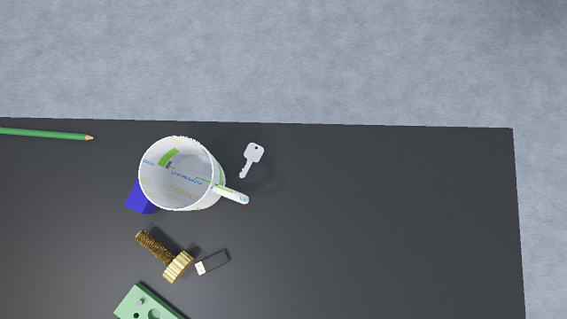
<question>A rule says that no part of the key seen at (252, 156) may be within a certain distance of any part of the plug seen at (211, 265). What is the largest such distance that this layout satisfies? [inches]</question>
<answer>3.6 inches</answer>
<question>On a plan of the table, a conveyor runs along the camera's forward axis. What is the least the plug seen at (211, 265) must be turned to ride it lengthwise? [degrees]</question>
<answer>63 degrees</answer>
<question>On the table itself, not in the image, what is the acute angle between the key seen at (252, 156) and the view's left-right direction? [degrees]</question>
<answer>63 degrees</answer>
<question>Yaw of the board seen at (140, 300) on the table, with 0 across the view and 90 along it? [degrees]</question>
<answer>36 degrees</answer>
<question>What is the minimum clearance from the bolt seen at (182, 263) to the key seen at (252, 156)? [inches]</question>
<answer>4.4 inches</answer>
